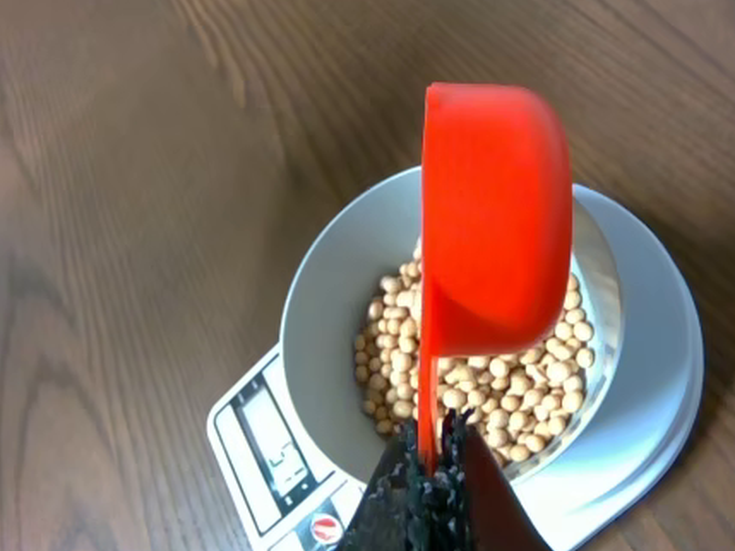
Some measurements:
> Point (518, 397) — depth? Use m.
The distance from the camera to point (518, 397) is 0.20 metres.
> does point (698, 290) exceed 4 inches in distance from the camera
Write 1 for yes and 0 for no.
1
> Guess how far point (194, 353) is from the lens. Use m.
Looking through the camera, point (194, 353) is about 0.34 metres away.
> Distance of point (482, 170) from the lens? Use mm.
In this image, the depth of point (482, 170) is roughly 98 millimetres.
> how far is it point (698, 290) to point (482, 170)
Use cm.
The vector from point (698, 290) to point (482, 170) has a length of 18 centimetres.
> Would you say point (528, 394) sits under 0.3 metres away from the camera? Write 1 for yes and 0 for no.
1
